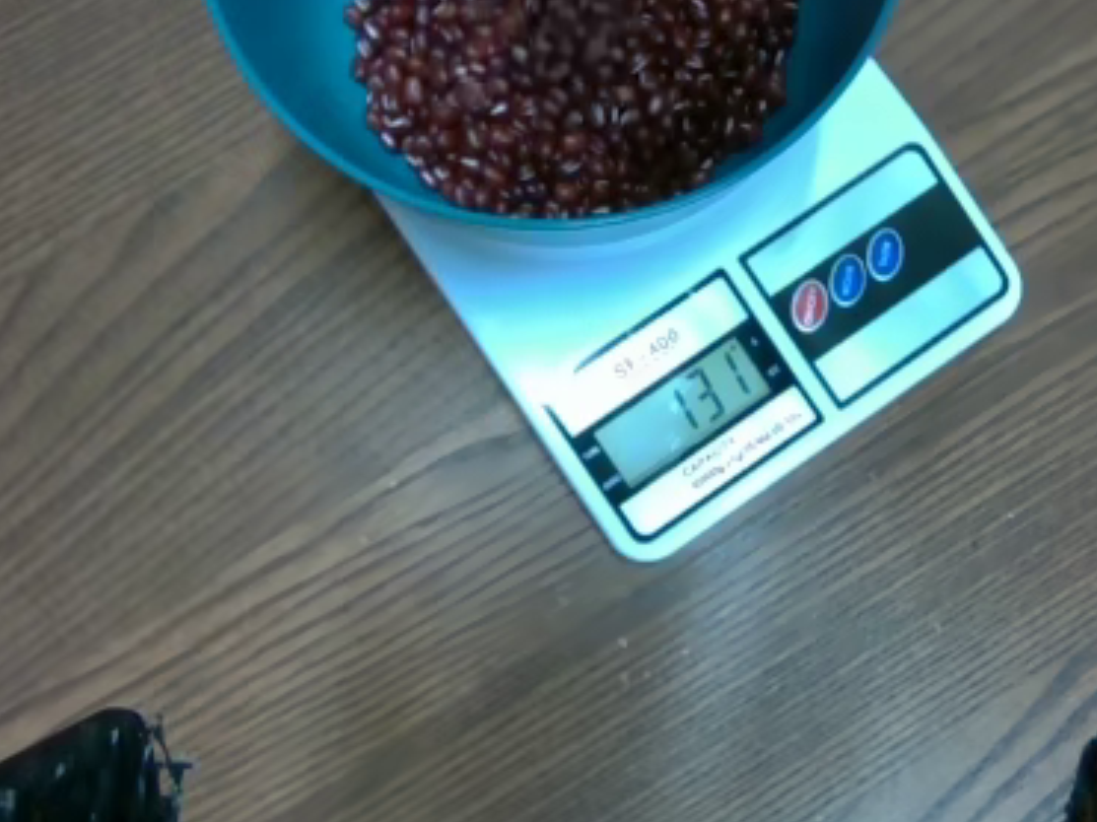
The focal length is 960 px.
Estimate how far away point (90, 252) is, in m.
0.312
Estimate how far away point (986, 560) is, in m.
0.302
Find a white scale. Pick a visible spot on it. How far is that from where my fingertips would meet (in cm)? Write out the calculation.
Where the fingertips would meet: pixel (620, 768), depth ≈ 9.5 cm
White scale: pixel (702, 338), depth ≈ 29.0 cm
Forward = object depth - fingertip depth = 29.0 - 9.5 = 19.5 cm
Right of the fingertips ≈ 2.3 cm
Down from the fingertips ≈ -6.1 cm
Distance = √(forward² + right² + down²) = √(19.5² + 2.3² + (-6.1)²) = 20.6 cm
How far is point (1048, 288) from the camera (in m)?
0.314
